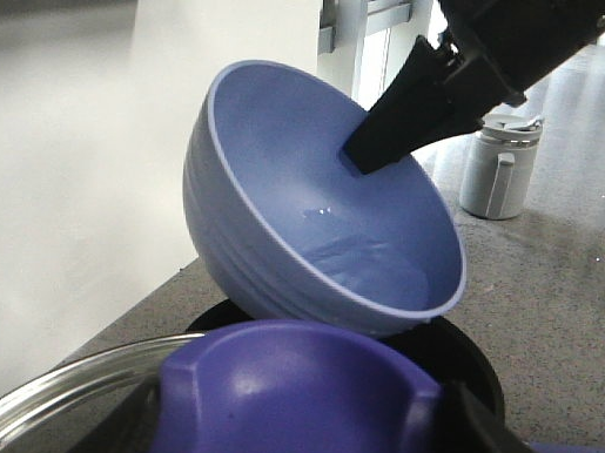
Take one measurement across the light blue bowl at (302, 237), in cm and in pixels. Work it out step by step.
True span ≈ 12.1 cm
Opposite edges: (201, 110), (419, 323)
Apparent span = √((419 − 201)² + (323 − 110)²) = 305 px
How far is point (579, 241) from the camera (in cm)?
76.1
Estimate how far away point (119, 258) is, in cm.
53.4
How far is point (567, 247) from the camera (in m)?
0.75
